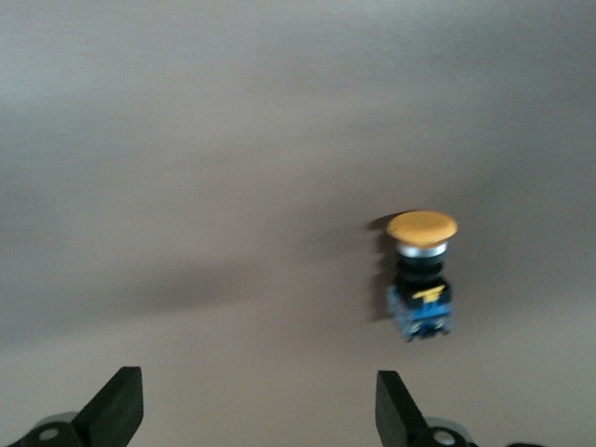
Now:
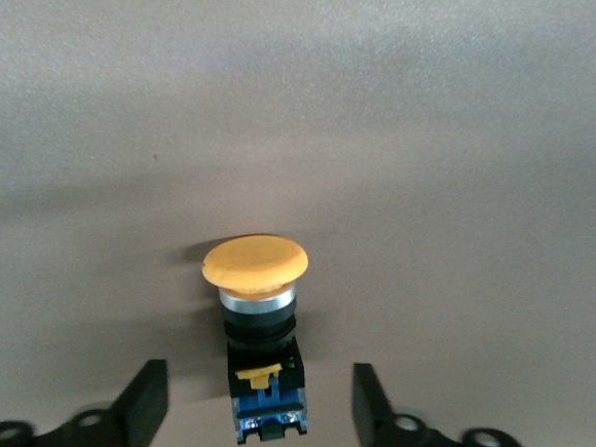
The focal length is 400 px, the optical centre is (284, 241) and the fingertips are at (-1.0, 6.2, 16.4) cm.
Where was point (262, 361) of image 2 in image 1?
[426, 286]
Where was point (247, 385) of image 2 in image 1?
[419, 301]
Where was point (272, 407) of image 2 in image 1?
[430, 316]
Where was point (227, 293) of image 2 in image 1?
[405, 244]
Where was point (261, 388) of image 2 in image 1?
[429, 302]
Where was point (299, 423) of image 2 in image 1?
[444, 327]
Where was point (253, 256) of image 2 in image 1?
[421, 223]
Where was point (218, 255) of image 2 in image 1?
[397, 222]
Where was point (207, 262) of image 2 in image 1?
[390, 226]
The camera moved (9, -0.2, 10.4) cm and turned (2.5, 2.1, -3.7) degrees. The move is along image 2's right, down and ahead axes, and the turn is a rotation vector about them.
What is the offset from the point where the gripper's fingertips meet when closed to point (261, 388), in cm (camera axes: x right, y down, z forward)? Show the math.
Match in image 1: (429, 302)
Lens distortion: small
With the camera's turn undone = (429, 302) rotated by (-2.5, -2.1, 3.7) degrees = (409, 328)
Disparity in x = 409 - 261 = 148 px
Pixels from centre = 409 - 284 = 125 px
Depth = (focal length × move right - pixels from centre × move ahead) / disparity = (400 × 9 - 125 × 10.4) / 148 = (3600 - 1300) / 148 = 2300 / 148 = 15.5 cm
Right of the camera = (x - centre x) × depth / focal length = (261 - 284) × 15.5 / 400 = -0.9 cm
Down from the camera = (y - centre y) × depth / focal length = (388 - 241) × 15.5 / 400 = 5.7 cm
From the fingertips = (right, down, depth) - fingertips = (-0.9, 5.7, 15.5) - (-1.0, 6.2, 16.4) = (0.1, -0.5, -0.9) cm
Would the fingertips close on that exact spot? yes
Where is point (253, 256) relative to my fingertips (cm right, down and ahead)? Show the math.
Match in image 1: (421, 223)
Lens distortion: small
With the camera's turn undone = (421, 223) rotated by (-2.5, -2.1, 3.7) degrees = (405, 249)
Disparity in x = 405 - 253 = 152 px
Pixels from centre = 405 - 284 = 121 px
Depth = (focal length × move right - pixels from centre × move ahead) / disparity = (400 × 9 - 121 × 10.4) / 152 = (3600 - 1258.4) / 152 = 2341.6 / 152 = 15.4 cm
Right of the camera = (x - centre x) × depth / focal length = (253 - 284) × 15.4 / 400 = -1.2 cm
Down from the camera = (y - centre y) × depth / focal length = (256 - 241) × 15.4 / 400 = 0.6 cm
From the fingertips = (right, down, depth) - fingertips = (-1.2, 0.6, 15.4) - (-1.0, 6.2, 16.4) = (-0.2, -5.6, -1.0) cm
Would the fingertips close on that exact spot? no
